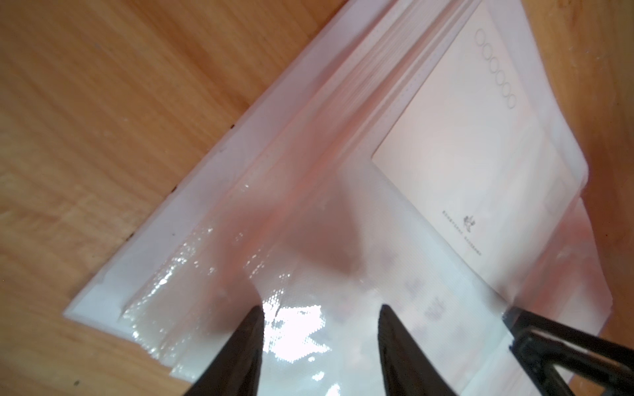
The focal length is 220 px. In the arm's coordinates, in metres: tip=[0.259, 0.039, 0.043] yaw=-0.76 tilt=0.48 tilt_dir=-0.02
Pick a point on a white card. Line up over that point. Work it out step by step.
White card: at (467, 154)
Spot straight below the gripper: (302, 290)
Error right in the image ~ 0.091 m
Error up in the image ~ 0.066 m
Image right, in the arm's axes = (cos(yaw), sin(yaw)) = (cos(-0.76), sin(-0.76)) = (0.725, -0.689)
Image up, in the arm's axes = (-sin(yaw), cos(yaw)) = (0.689, 0.725)
Move = error right * image right + error up * image up = 0.091 * (0.725, -0.689) + 0.066 * (0.689, 0.725) = (0.111, -0.015) m
New position = tip + move = (0.259, 0.039) + (0.111, -0.015) = (0.370, 0.024) m
Length of the move = sqrt(0.111**2 + (-0.015)**2) = 0.112 m
Lined up already (within 0.02 m)? 0.112 >= 0.02, so no
